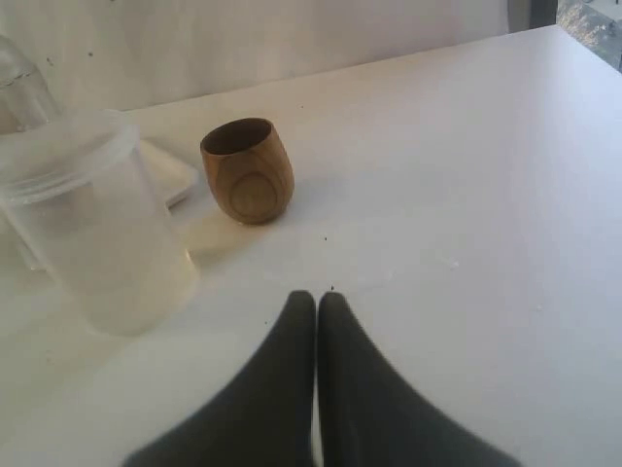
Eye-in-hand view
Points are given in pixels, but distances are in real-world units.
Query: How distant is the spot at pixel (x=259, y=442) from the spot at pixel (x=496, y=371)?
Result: It's about 0.26 m.
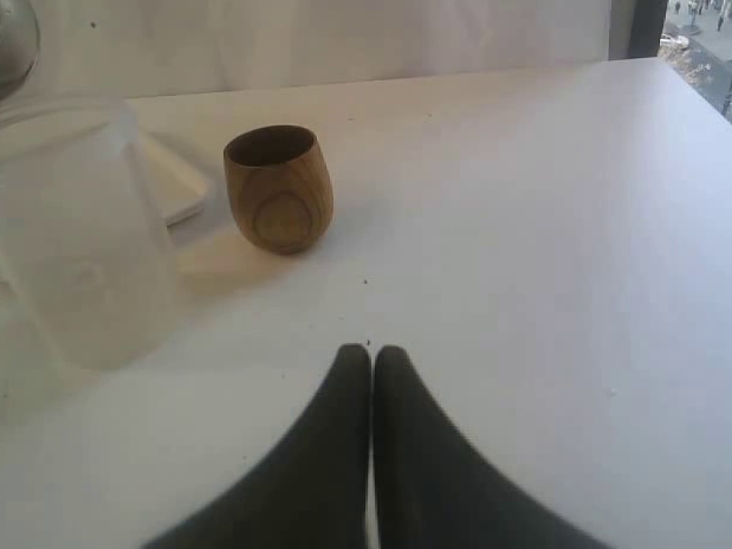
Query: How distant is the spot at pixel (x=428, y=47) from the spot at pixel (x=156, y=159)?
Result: It's about 0.37 m.
